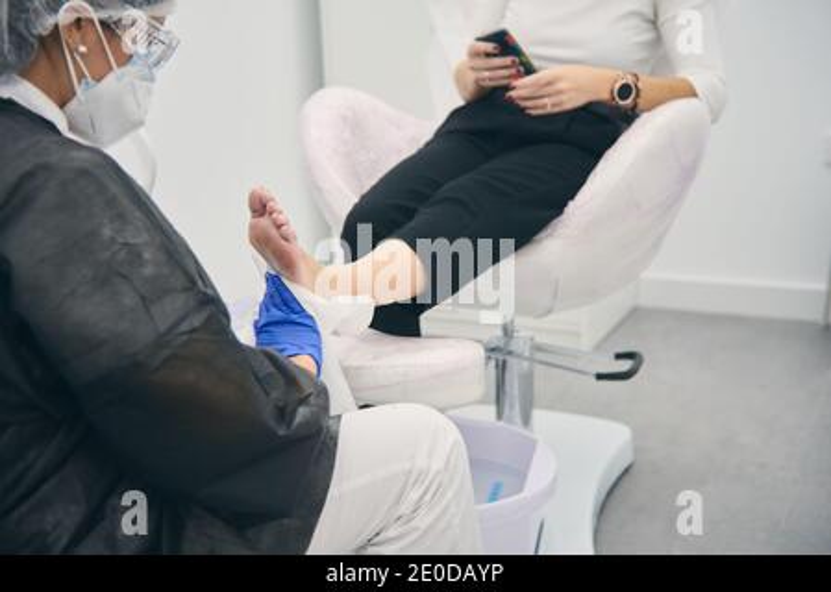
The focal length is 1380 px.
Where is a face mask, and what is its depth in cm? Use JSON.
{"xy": [110, 98], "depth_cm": 213.9}
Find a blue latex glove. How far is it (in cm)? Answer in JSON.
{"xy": [287, 324], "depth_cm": 244.1}
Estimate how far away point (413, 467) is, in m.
2.11
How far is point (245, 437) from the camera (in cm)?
194.3
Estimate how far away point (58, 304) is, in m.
1.83
